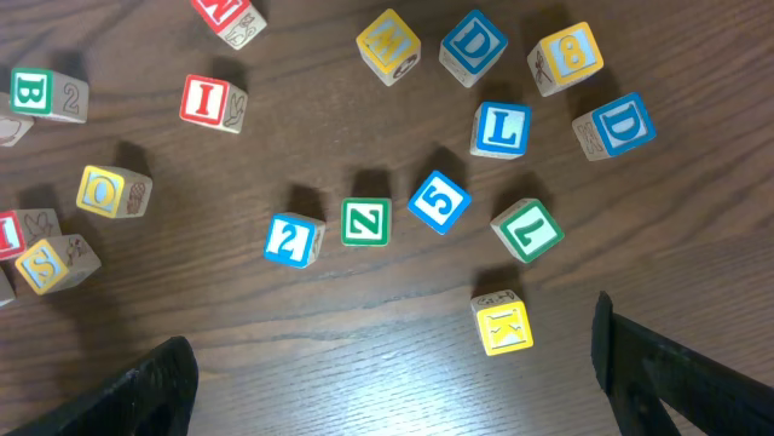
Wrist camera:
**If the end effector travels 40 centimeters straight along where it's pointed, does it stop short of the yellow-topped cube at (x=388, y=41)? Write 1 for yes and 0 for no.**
0

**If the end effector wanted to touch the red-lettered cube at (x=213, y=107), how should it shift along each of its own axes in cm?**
Left 11.2 centimeters, up 3.0 centimeters, forward 18.9 centimeters

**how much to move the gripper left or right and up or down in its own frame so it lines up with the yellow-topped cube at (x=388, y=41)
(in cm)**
Right 0.2 centimeters, up 6.9 centimeters

